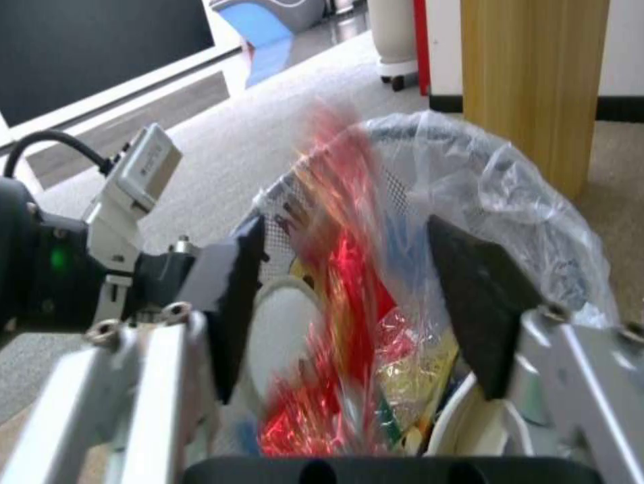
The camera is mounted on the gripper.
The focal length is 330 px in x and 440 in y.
Question: Of the spot at (110, 270) and the spot at (434, 19), which has the smaller depth?
Answer: The spot at (110, 270) is closest.

Question: Of the spot at (86, 271) and the spot at (480, 97), which has the smaller depth?
Answer: The spot at (86, 271) is closest.

Question: Of the spot at (125, 184) and the spot at (37, 295), which has the smaller depth?
Answer: The spot at (37, 295) is closest.

